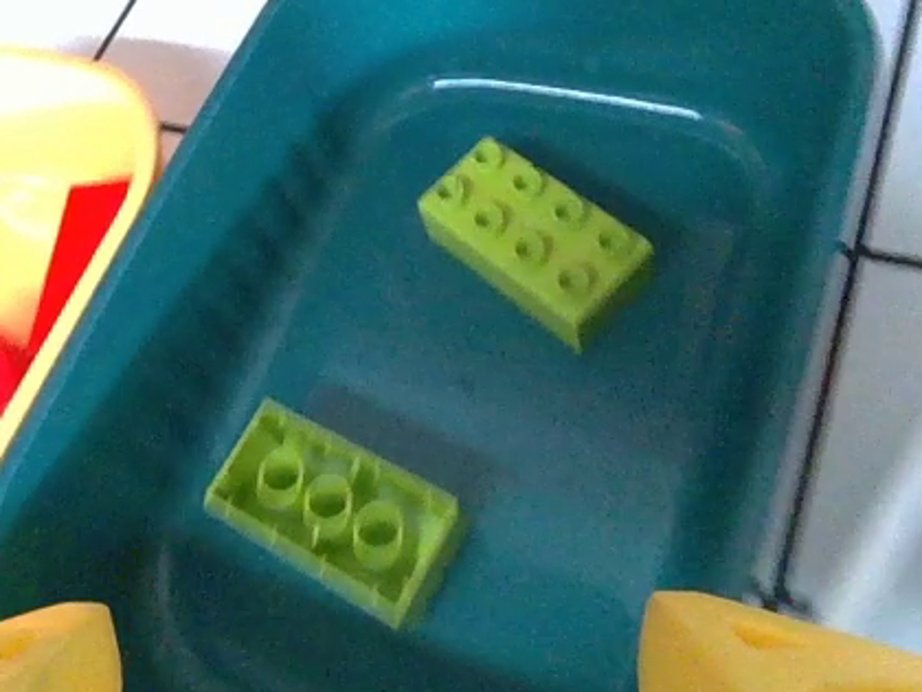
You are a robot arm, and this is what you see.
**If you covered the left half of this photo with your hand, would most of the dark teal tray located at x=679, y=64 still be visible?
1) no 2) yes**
2

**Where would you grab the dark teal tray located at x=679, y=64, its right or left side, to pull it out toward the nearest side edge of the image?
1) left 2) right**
2

